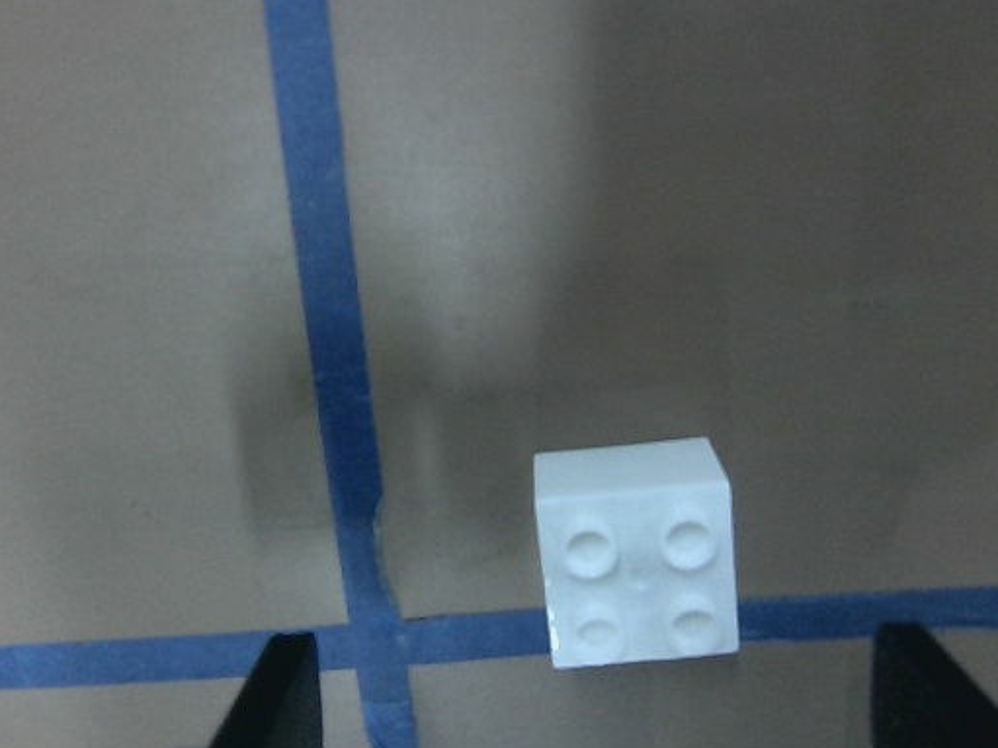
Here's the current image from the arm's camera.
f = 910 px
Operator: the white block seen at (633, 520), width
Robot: 1.2 in.
